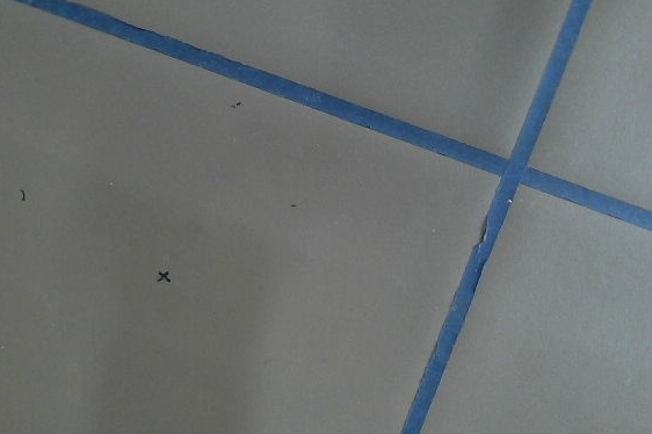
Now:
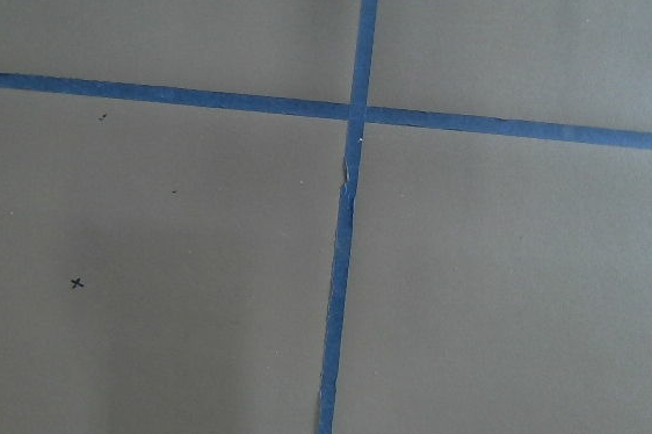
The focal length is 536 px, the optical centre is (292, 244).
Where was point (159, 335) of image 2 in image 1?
[238, 354]
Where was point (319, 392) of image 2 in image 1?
out of view
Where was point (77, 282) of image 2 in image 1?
[164, 276]
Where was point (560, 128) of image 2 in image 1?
out of view
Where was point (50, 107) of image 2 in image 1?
[181, 78]
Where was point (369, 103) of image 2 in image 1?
[530, 165]
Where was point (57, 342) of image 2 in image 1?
[127, 334]
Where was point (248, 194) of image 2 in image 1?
[373, 229]
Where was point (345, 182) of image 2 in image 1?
[480, 243]
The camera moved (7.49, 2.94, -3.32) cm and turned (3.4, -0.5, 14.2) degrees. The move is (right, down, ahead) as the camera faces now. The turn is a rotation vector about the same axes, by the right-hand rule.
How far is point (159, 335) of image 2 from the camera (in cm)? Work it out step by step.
In image 1: (238, 354)
Lens distortion: small
Without the rotation = (238, 354) rotated by (-3.4, 0.5, -14.2) degrees = (275, 397)
Parallax in x = 275 - 159 = 116 px
Pixels from centre = 275 - 292 = -17 px
Depth = (focal length * move right - pixels from centre * move ahead) / parallax = (536 * 7.49 - (-17) * (-3.32)) / 116 = (4014.64 - 56.44) / 116 = 3958.2 / 116 = 34.1 cm
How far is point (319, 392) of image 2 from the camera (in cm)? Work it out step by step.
In image 1: out of view, so can't triangulate
Estimated depth ≈ 34.0 cm
